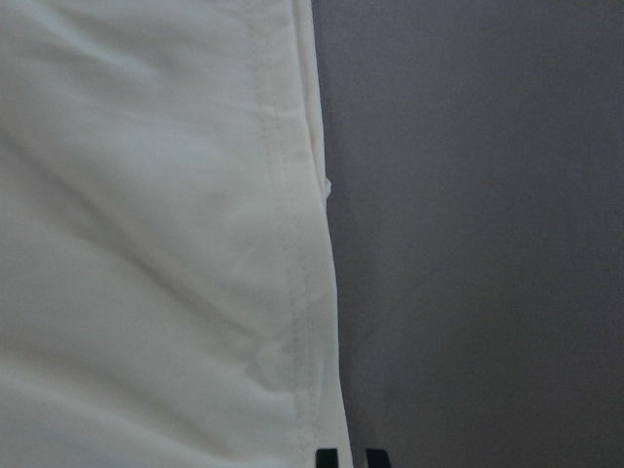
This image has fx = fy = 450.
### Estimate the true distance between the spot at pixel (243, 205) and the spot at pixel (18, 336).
Approximately 91 mm

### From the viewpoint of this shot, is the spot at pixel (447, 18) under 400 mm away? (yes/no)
Yes

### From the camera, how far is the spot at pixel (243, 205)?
Approximately 179 mm

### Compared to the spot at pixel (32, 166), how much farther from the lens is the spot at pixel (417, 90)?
Approximately 48 mm

